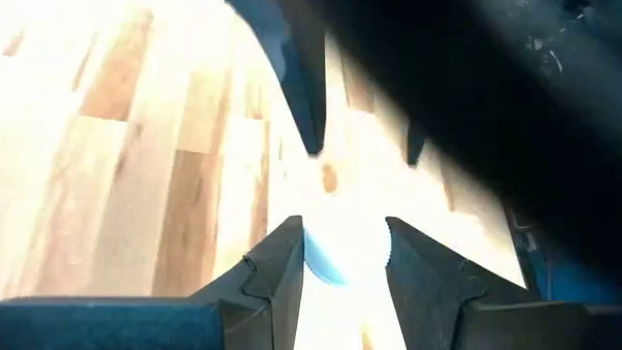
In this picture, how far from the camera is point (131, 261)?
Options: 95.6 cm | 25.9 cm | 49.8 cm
25.9 cm
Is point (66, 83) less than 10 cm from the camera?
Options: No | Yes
No
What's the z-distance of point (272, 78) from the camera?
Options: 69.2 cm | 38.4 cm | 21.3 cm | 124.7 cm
38.4 cm
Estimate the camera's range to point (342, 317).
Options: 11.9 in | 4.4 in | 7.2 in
11.9 in
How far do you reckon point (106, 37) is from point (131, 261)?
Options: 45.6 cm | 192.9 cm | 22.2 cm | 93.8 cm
22.2 cm
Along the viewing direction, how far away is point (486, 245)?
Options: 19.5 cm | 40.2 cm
40.2 cm
